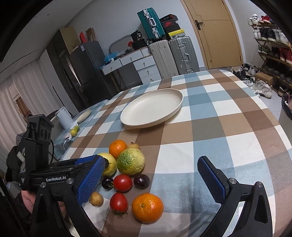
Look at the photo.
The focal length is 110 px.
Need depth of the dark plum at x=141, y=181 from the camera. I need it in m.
0.157 m
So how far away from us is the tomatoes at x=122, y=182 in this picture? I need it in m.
0.159 m
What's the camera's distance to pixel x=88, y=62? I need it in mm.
1712 mm
